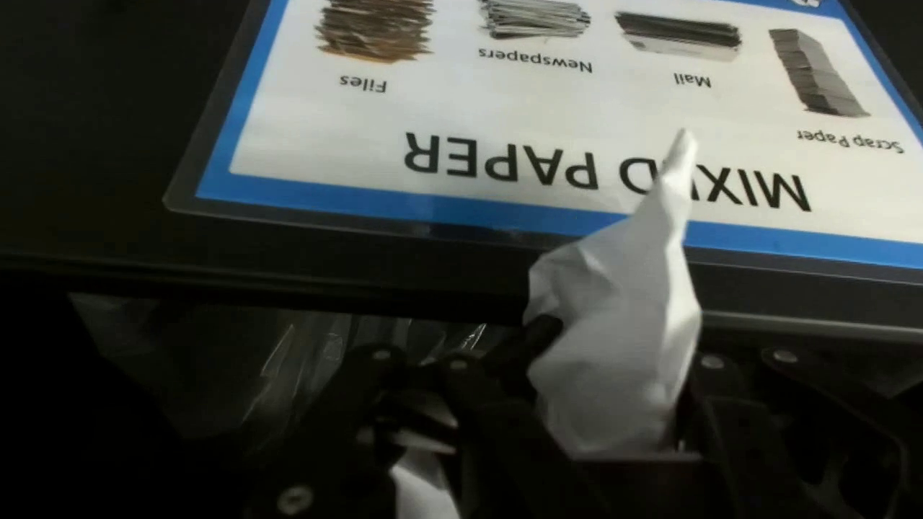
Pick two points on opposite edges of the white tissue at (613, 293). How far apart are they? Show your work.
Physical size ≈ 4.3 cm
Edges: (530, 296), (694, 292)
Size in the image = √((694 − 530)² + (296 − 292)²) = 164 px
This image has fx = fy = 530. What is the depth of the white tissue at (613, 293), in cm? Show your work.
Distance = focal length × physical size ÷ size in the image = 530 × 4.3 ÷ 164 = 13.9 cm
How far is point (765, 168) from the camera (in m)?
0.197
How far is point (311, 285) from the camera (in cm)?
15.0
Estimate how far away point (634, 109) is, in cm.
20.5
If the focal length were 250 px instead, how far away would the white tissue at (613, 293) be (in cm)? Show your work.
Distance = focal length × physical size ÷ size in the image = 250 × 4.3 ÷ 164 = 6.6 cm
